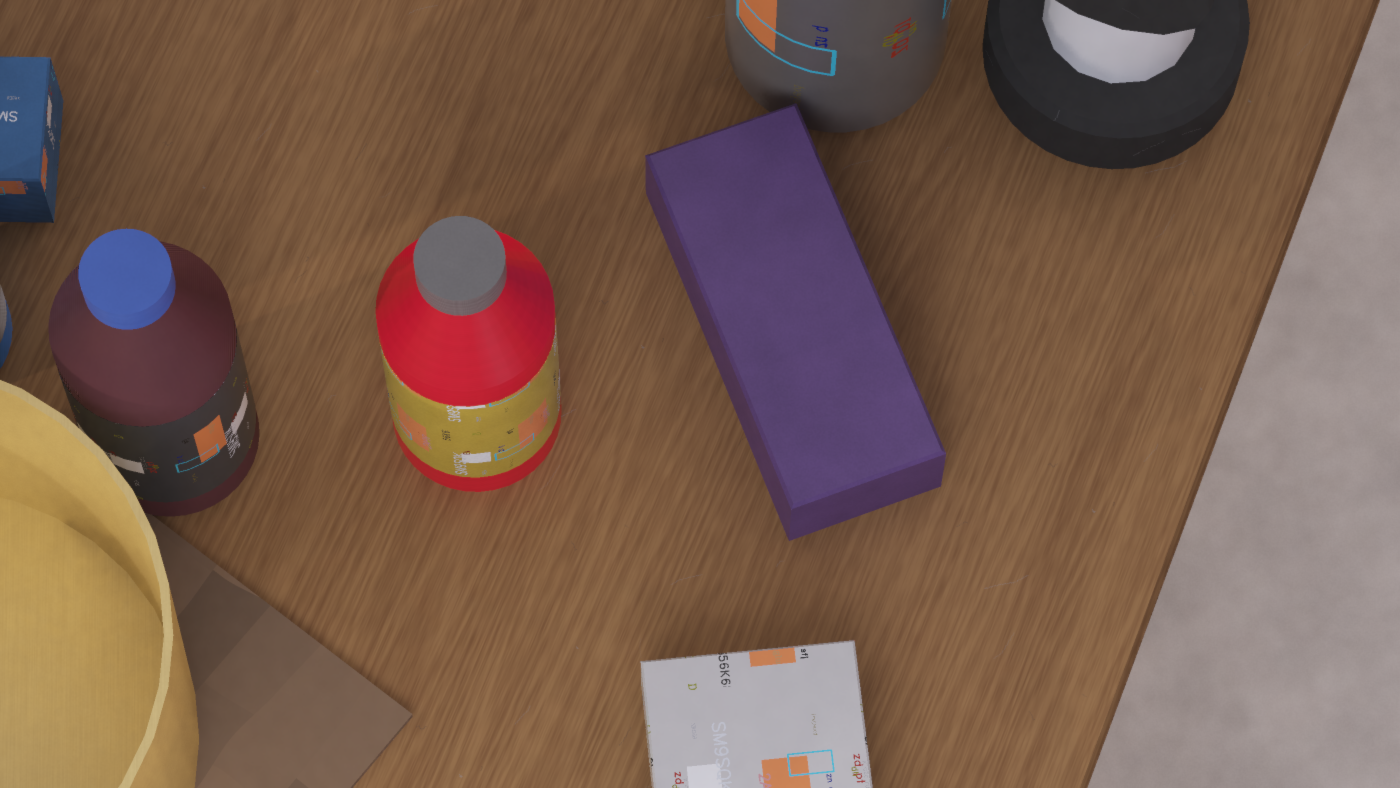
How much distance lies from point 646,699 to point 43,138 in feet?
0.97

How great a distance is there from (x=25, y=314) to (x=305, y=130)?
0.399 ft

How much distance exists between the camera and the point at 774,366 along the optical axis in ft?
5.15

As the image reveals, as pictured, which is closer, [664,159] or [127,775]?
[127,775]

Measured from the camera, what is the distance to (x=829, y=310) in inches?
62.07

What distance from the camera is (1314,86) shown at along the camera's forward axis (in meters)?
1.65

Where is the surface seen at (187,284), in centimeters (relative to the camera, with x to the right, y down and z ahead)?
(-16.8, -3.6, 148.0)

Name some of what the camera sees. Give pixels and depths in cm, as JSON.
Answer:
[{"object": "block", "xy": [794, 322], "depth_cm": 157.5}]

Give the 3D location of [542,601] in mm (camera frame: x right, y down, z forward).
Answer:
(-55, 72, 1575)

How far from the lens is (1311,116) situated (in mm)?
1644

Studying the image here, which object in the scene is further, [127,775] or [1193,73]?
[1193,73]

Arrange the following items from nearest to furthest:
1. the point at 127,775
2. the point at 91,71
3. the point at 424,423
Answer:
1. the point at 127,775
2. the point at 424,423
3. the point at 91,71

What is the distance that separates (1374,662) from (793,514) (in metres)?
0.78

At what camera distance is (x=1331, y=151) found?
2.37 m

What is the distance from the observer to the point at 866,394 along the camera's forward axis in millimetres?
1565

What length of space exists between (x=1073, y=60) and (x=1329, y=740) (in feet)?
2.41

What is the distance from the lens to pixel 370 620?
1.57m

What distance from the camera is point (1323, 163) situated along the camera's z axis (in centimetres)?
236.9
